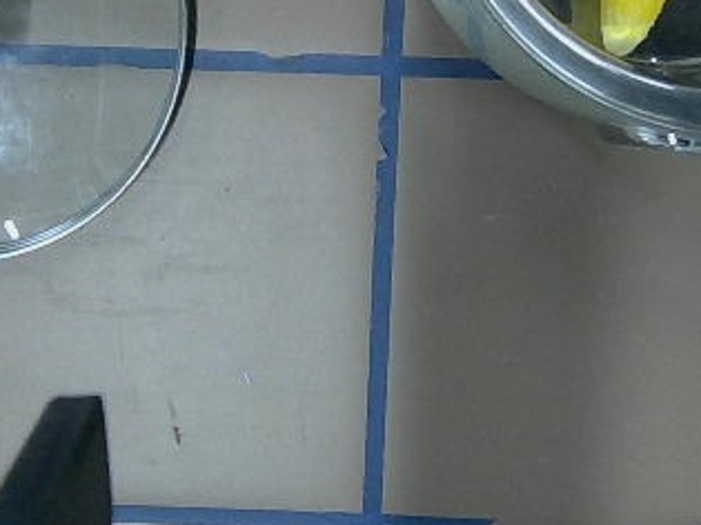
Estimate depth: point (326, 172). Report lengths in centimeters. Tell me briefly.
About 50.8 cm.

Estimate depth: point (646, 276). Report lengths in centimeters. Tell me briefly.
About 51.9 cm.

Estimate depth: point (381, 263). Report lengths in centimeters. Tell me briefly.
About 51.9 cm.

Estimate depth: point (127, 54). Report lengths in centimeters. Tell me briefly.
About 49.4 cm.

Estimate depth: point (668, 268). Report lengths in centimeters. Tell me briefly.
About 51.8 cm.

